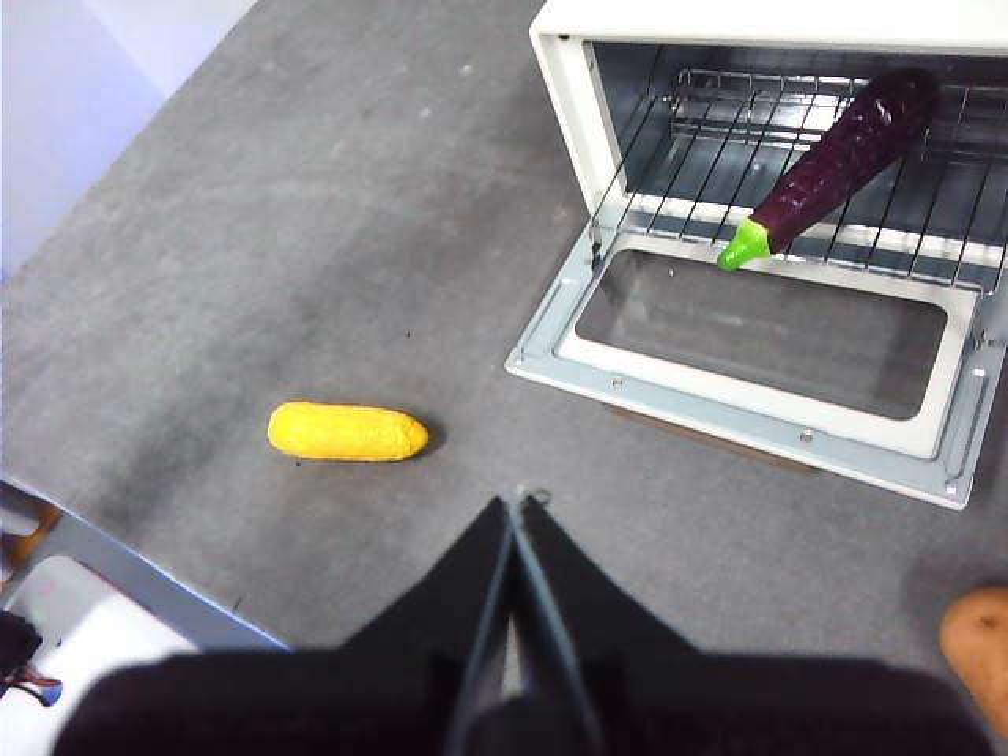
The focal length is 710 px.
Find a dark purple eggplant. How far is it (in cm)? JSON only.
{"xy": [841, 163], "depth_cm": 41.4}
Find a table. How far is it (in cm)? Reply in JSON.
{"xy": [284, 238], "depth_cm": 71.8}
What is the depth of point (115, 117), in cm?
142.3
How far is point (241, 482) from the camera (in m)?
0.58
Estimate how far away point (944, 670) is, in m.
0.38
